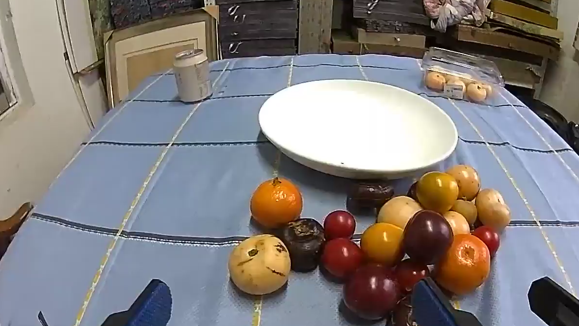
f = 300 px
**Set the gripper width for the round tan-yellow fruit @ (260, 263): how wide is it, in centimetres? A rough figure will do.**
5 centimetres

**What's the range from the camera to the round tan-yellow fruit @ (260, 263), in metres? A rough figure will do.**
0.21 metres

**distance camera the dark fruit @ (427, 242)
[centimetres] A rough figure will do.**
19 centimetres

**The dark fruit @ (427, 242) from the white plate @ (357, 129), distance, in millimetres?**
245 millimetres

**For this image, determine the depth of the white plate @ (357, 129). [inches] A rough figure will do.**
16 inches

